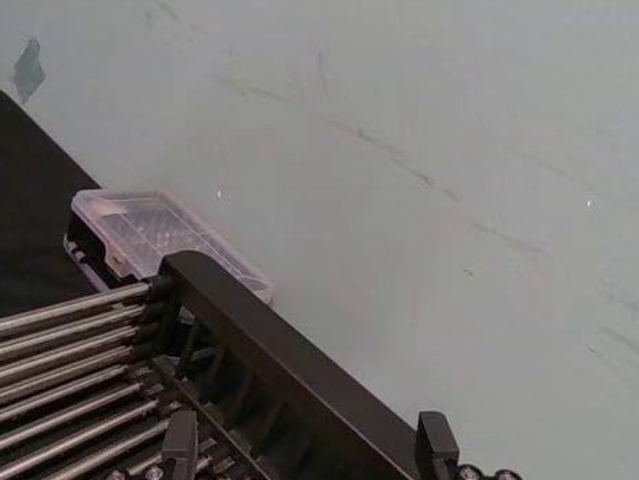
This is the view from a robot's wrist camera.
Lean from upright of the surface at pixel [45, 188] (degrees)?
roughly 90 degrees

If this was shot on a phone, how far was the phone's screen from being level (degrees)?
roughly 67 degrees

